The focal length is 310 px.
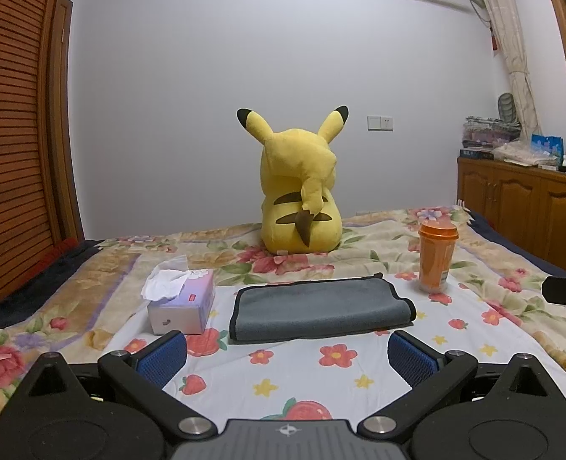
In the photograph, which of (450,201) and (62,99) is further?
(450,201)

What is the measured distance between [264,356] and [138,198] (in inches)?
66.40

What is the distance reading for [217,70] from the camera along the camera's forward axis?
5.435ft

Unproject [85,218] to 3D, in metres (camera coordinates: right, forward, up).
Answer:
(-1.321, 1.798, 0.110)

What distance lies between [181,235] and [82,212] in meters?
1.186

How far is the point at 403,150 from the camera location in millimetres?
1875

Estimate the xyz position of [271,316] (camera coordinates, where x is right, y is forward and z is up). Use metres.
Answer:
(-0.018, 0.486, -0.138)

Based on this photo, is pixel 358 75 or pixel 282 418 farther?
pixel 358 75

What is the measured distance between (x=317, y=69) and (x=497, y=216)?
1.385 m

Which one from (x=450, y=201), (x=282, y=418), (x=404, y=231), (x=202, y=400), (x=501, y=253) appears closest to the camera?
(x=282, y=418)

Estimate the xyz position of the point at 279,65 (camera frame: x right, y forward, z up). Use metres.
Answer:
(-0.025, 1.687, 0.985)

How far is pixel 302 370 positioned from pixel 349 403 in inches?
3.38

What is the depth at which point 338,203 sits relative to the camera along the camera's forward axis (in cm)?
193.9

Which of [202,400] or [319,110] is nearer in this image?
[202,400]

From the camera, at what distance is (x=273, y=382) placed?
36.3 cm

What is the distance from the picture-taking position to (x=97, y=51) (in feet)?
4.980

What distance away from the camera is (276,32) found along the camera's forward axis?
1626 mm

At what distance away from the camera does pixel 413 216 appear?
1.158 metres

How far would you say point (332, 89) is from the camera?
174.9cm

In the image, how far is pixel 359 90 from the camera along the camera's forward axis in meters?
1.759

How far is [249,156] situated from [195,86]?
1.798 feet

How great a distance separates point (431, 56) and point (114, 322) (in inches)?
88.01

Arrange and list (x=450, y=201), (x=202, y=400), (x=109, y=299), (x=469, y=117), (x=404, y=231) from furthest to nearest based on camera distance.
(x=450, y=201) → (x=469, y=117) → (x=404, y=231) → (x=109, y=299) → (x=202, y=400)
